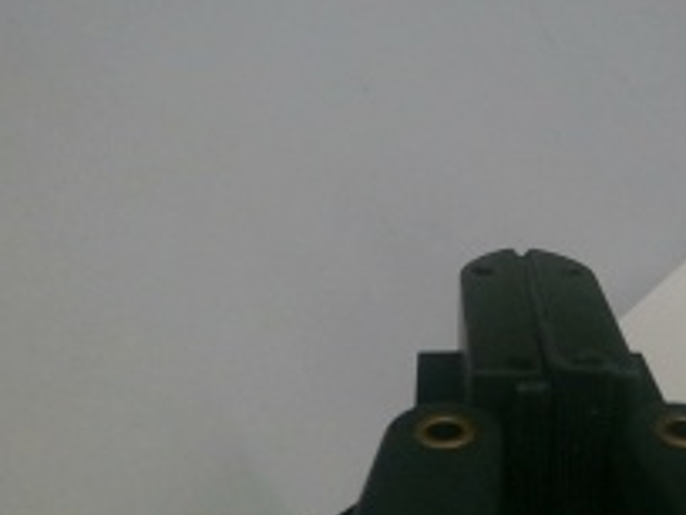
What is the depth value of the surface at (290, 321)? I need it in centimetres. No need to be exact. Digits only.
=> 21
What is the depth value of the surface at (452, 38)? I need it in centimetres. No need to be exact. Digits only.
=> 29
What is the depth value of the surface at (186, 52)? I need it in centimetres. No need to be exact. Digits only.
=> 29
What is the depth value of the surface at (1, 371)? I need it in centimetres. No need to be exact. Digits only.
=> 21
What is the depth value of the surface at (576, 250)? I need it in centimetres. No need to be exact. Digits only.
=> 22
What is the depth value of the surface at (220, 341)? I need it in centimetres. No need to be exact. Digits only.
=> 21
